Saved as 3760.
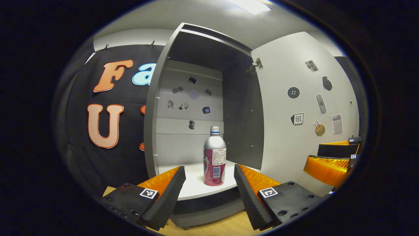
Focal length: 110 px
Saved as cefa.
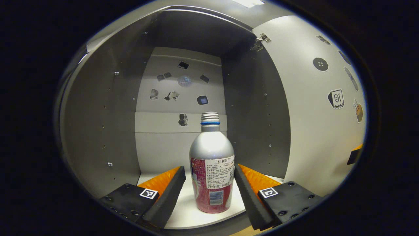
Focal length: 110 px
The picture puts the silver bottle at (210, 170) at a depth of 0.110 metres.
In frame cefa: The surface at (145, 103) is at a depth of 0.304 metres.
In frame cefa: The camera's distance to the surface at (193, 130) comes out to 0.361 metres.
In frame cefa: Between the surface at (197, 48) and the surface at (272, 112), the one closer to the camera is the surface at (272, 112).
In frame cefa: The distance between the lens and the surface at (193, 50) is 0.416 metres.
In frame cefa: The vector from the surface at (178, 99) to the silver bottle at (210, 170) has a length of 0.309 metres.
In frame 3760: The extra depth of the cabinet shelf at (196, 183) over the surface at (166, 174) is 0.149 metres.
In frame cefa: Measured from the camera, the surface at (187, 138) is 0.346 metres away.
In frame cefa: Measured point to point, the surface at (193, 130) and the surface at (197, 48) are 0.434 metres apart.
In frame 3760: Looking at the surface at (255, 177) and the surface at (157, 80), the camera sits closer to the surface at (255, 177).
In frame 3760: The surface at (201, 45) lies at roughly 0.326 metres from the camera.
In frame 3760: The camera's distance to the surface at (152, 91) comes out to 0.157 metres.
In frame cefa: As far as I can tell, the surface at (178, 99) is 0.357 metres from the camera.
